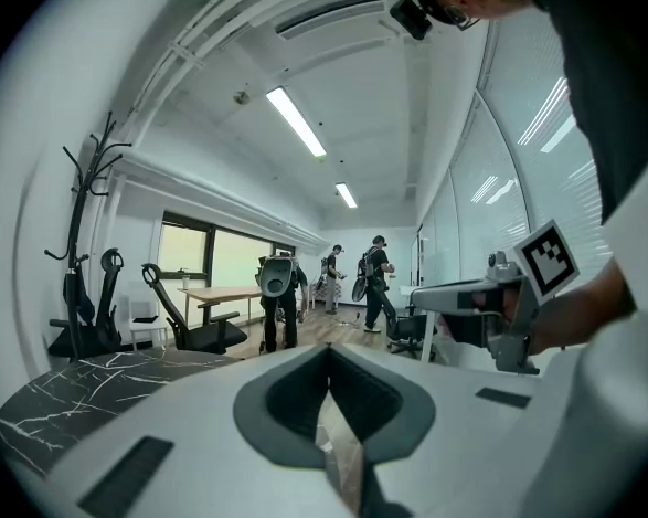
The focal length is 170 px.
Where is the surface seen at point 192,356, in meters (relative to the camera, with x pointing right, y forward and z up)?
(-0.489, 0.472, -0.363)

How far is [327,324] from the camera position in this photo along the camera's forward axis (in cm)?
326.2

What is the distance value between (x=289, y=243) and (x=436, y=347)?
410.9cm

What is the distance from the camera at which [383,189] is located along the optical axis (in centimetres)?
425.3

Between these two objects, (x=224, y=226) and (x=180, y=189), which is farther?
(x=224, y=226)

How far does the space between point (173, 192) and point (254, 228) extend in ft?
5.771

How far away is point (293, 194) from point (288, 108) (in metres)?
2.735

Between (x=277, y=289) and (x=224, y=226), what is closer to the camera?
(x=277, y=289)

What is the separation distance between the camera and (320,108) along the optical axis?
6.529 feet

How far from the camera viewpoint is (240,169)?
2586 millimetres

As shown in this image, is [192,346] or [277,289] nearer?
[192,346]

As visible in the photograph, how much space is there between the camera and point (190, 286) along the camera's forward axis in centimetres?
221.4

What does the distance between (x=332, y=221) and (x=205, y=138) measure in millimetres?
4097

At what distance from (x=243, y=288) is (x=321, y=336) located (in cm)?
150.2

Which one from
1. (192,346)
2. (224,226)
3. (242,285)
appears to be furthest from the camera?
(242,285)

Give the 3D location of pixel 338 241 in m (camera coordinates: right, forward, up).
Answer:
(0.451, 5.179, 0.557)

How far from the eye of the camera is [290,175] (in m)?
3.622

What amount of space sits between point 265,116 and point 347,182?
241.4 cm

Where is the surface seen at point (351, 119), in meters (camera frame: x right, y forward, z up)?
(0.441, 2.183, 2.228)

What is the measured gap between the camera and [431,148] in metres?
2.115

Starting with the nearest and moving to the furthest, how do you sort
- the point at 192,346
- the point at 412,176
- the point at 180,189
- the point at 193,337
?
the point at 192,346 → the point at 193,337 → the point at 180,189 → the point at 412,176

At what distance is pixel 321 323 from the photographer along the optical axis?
3.335 m

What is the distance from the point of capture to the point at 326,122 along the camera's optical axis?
2.250 meters
